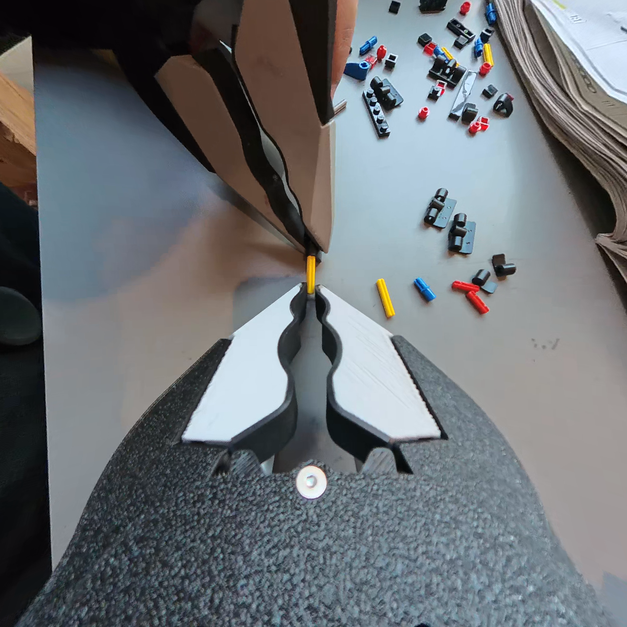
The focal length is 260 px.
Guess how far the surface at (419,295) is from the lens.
Approximately 6.3 in.
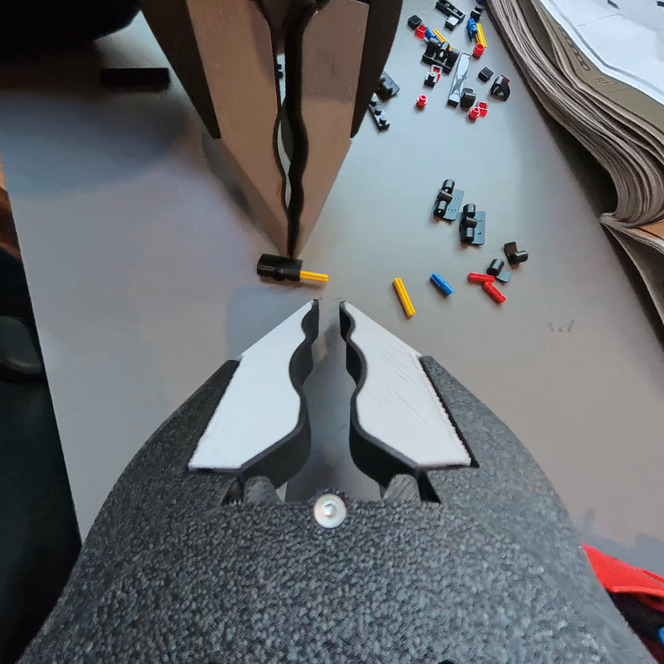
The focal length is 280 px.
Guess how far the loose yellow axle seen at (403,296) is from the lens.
Approximately 6.3 in.
